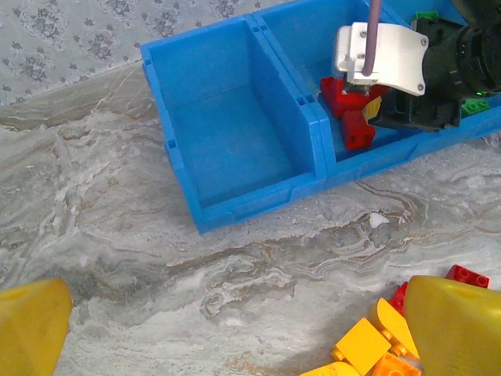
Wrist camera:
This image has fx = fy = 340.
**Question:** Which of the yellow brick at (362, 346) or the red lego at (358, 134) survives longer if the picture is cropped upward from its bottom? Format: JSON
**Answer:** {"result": "the red lego"}

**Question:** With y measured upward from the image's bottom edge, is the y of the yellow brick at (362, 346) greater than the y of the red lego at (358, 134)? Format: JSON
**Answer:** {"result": "no"}

